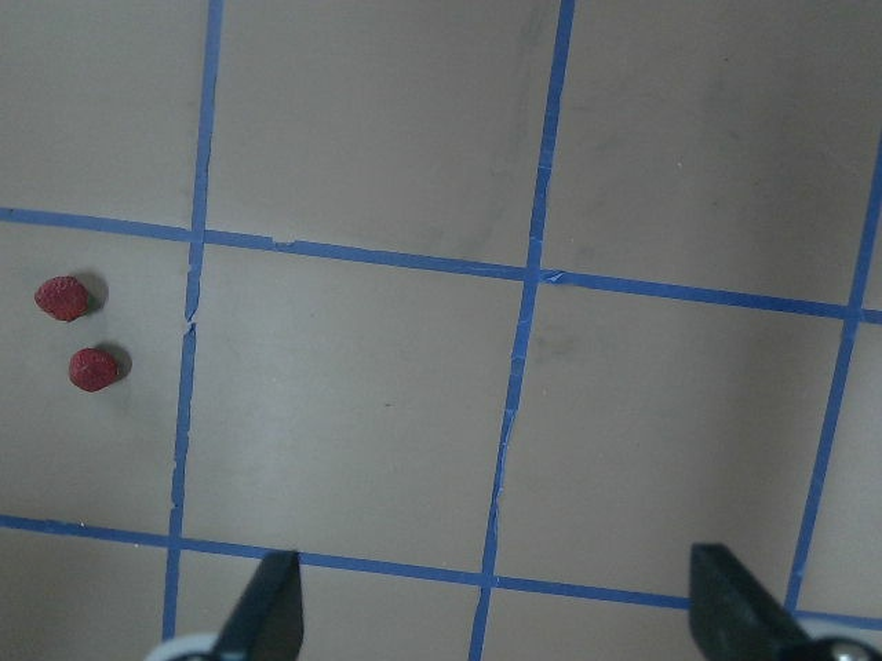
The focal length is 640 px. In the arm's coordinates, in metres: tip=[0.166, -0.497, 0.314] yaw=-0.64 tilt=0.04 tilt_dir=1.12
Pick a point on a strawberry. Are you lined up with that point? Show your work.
Strawberry: at (62, 296)
Spot straight below the gripper: (467, 381)
Gap right in the image: about -0.279 m
Gap up in the image: about 0.072 m
Image right, in the arm's axes = (cos(yaw), sin(yaw)) = (cos(-0.64), sin(-0.64)) = (0.802, -0.597)
Image up, in the arm's axes = (-sin(yaw), cos(yaw)) = (0.597, 0.802)
Move = gap right * image right + gap up * image up = -0.279 * (0.802, -0.597) + 0.072 * (0.597, 0.802) = (-0.181, 0.224) m
New position = tip + move = (0.166, -0.497) + (-0.181, 0.224) = (-0.015, -0.273) m
Distance to move = sqrt((-0.181)^2 + 0.224^2) = 0.288 m
Lined up (within 0.02 m)? 0.288 >= 0.02, so no
